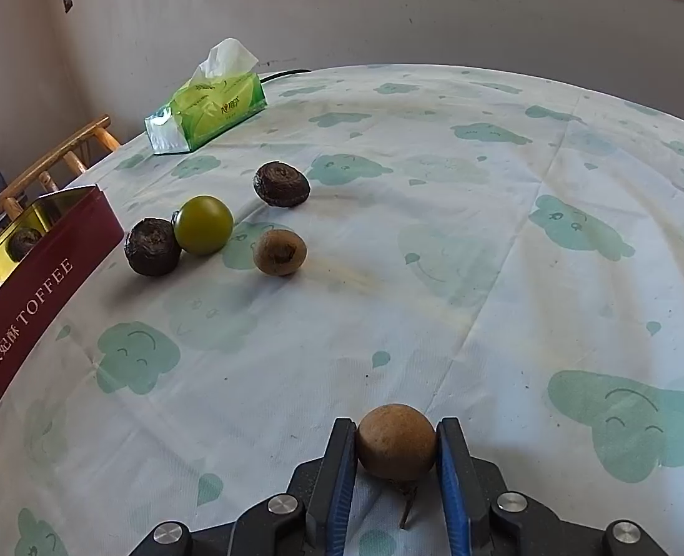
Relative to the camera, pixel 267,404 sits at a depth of six inches.
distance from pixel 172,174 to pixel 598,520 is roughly seventeen inches
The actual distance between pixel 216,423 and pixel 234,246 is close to five inches.
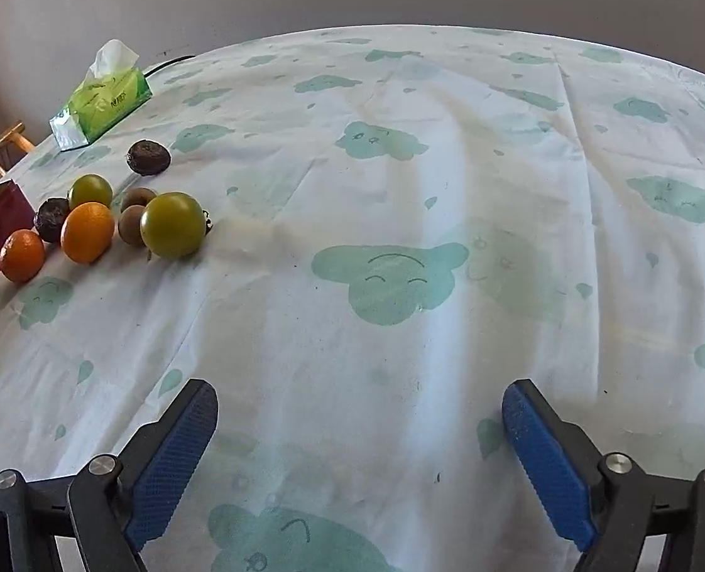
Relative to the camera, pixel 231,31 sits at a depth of thirty-five inches.
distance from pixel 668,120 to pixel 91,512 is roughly seventeen inches
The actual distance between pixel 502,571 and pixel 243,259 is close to seven inches.
